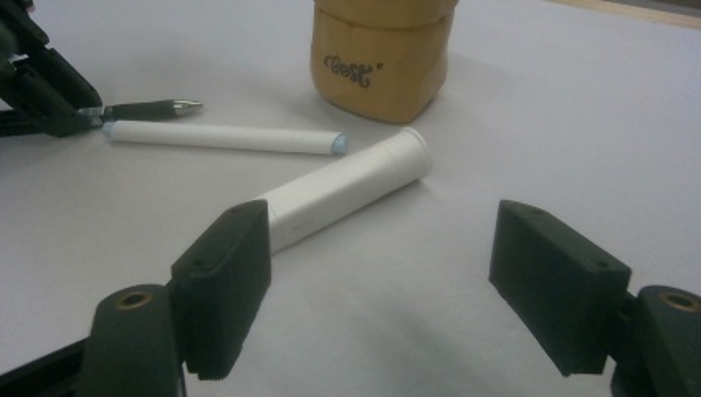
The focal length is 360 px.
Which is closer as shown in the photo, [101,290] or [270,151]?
[101,290]

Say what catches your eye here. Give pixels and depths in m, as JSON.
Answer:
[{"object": "thicker white tube", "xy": [348, 194], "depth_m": 0.157}, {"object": "tan paper cup", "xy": [381, 57], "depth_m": 0.185}]

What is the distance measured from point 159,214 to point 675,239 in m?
0.240

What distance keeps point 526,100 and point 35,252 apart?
0.284 m

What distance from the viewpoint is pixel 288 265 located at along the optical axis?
156mm

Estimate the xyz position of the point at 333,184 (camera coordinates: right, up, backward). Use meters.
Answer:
(-0.007, 0.007, -0.156)

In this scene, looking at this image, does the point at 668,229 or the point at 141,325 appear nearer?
the point at 141,325

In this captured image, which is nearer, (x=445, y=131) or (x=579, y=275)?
(x=579, y=275)

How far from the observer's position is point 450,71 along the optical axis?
0.853 feet

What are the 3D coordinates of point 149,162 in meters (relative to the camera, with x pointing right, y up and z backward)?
(-0.114, 0.021, -0.204)

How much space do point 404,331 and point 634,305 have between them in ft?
0.267

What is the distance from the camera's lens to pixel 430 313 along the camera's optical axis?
0.139m

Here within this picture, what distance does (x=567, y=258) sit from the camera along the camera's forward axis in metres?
0.072

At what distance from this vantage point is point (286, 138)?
0.648 ft

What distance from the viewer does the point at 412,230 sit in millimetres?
165

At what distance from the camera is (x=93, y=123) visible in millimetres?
223

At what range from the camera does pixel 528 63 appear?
0.265m

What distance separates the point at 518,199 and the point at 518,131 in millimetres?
56
